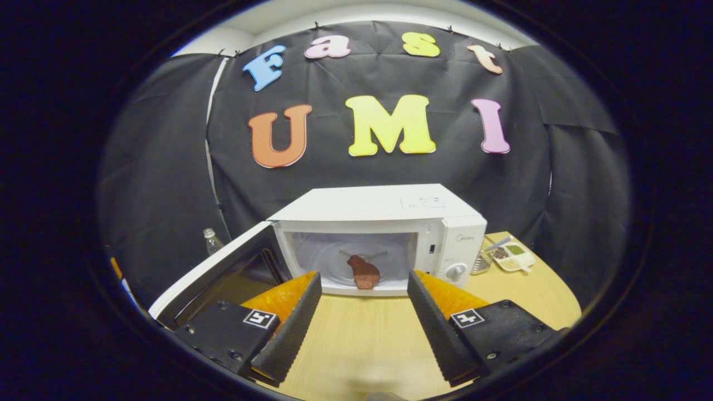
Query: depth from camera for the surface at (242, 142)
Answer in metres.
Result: 0.666
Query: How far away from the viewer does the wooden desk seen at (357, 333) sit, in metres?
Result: 0.284
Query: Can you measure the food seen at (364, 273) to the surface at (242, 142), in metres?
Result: 0.820
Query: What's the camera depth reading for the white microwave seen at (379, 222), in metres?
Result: 0.303
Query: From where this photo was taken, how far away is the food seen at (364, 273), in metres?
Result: 0.424
